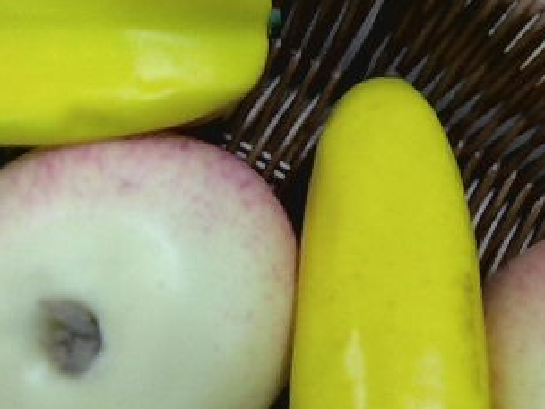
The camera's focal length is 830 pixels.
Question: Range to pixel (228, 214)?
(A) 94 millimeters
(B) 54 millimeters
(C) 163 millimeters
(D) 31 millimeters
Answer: (C) 163 millimeters

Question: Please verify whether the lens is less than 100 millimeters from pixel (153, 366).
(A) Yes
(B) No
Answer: (B) No

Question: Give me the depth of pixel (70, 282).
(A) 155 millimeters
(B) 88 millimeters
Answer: (A) 155 millimeters

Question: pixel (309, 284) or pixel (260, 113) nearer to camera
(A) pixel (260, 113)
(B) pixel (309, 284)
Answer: (B) pixel (309, 284)

